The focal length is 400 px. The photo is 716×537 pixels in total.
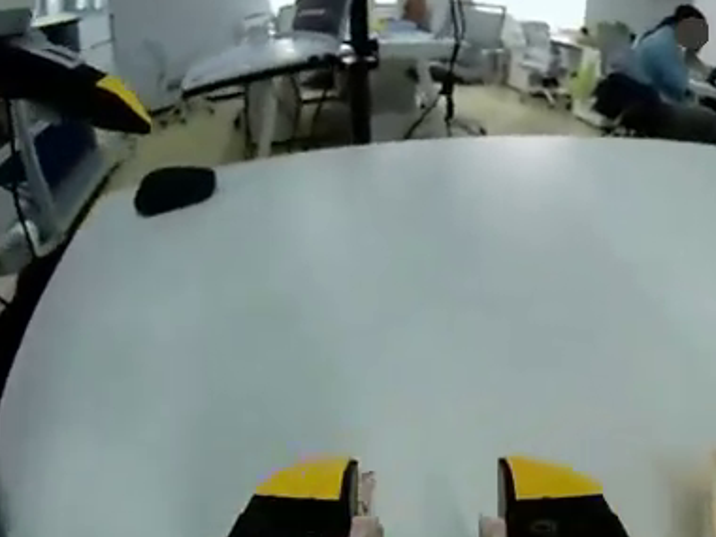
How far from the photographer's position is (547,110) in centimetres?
342.7

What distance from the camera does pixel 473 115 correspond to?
3120 millimetres

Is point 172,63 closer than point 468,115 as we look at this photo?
No

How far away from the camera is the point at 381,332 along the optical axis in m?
0.246

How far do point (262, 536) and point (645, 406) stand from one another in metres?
0.219

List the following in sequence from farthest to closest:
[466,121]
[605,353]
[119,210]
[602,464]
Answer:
1. [466,121]
2. [119,210]
3. [605,353]
4. [602,464]

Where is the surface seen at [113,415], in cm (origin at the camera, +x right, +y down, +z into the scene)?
(-15.3, 8.6, 19.9)

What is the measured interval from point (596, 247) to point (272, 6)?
13.689ft

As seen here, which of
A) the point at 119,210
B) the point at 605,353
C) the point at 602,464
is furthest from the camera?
the point at 119,210

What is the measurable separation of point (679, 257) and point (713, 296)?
0.194 feet

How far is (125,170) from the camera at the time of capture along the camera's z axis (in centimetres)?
259.6

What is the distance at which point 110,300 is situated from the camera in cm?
28.3

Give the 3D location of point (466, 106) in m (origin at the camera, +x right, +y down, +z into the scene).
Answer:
(0.948, -1.498, 3.349)

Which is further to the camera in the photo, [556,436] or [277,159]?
[277,159]

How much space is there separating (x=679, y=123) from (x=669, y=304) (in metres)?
2.025

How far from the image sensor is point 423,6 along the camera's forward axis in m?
2.719

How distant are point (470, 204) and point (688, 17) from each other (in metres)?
2.284

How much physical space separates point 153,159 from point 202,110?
1.324 meters

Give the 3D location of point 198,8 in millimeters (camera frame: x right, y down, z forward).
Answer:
(-1723, -2557, 3157)

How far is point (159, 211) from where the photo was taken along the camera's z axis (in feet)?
1.272

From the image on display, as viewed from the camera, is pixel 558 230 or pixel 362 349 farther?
pixel 558 230

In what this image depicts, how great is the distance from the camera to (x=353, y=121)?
784mm

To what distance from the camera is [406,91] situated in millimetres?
2405
